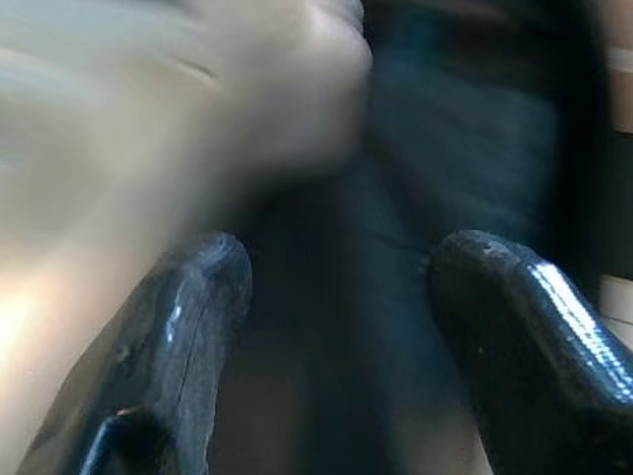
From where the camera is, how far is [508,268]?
77 mm

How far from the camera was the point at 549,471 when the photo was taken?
6.9 centimetres

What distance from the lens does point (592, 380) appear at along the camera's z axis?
0.063 metres

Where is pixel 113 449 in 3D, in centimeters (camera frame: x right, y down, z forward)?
(-2.1, 2.2, 5.7)

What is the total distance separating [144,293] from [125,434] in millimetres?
22

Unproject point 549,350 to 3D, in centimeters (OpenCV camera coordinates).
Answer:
(2.7, 1.3, 6.7)

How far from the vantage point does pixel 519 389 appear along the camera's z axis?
7.3 cm

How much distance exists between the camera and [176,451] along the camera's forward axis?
6.5cm

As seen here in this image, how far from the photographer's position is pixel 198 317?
0.074 m

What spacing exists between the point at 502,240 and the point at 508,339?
0.059 feet

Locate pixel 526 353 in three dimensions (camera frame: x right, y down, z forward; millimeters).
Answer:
(26, 14, 71)

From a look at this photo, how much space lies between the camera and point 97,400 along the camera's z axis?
2.30 inches

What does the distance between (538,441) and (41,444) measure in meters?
0.057

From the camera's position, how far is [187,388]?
68 millimetres

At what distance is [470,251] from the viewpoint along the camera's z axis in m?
0.088
